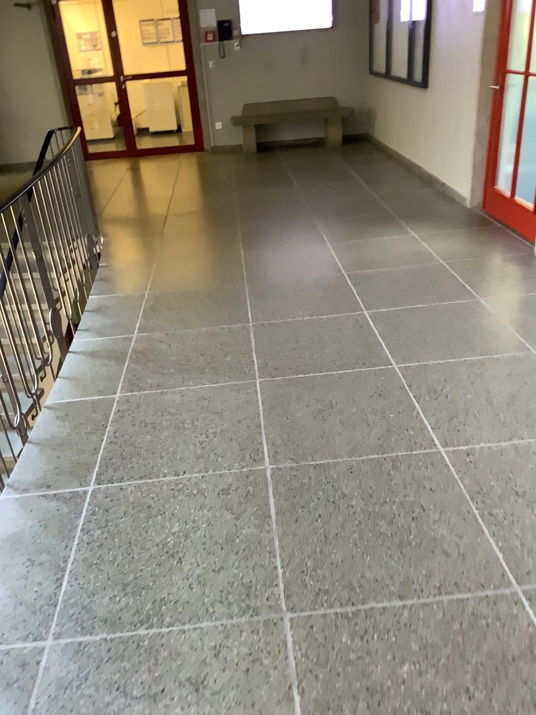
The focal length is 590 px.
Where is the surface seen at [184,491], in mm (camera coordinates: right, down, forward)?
(-312, 536, 2242)

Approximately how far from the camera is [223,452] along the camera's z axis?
2.44 metres

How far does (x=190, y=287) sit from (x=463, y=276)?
1843 millimetres

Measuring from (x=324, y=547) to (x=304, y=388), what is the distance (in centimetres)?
99

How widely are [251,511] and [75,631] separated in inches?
26.8

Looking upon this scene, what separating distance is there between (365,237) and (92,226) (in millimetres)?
2105

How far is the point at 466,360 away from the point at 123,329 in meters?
1.99

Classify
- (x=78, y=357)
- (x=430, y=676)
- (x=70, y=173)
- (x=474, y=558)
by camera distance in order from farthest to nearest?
1. (x=70, y=173)
2. (x=78, y=357)
3. (x=474, y=558)
4. (x=430, y=676)

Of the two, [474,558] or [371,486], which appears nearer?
[474,558]

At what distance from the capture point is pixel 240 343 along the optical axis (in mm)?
3303

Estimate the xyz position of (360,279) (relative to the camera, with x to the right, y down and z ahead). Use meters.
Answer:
(0.63, -0.47, 4.00)

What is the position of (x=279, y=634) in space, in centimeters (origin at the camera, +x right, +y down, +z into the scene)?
(3, 80, 167)

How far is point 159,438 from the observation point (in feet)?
8.41

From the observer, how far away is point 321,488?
220 centimetres

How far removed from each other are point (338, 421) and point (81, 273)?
2057 mm

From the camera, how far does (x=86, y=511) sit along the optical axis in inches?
86.1

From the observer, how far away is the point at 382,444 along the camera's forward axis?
94.7 inches

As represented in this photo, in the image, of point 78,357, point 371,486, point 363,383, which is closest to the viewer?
point 371,486

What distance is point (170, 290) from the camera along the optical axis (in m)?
4.11

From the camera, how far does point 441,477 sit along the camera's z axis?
2.20 m

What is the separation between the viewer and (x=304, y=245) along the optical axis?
185 inches

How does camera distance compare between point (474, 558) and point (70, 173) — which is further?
point (70, 173)

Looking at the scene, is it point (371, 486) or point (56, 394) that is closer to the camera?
point (371, 486)
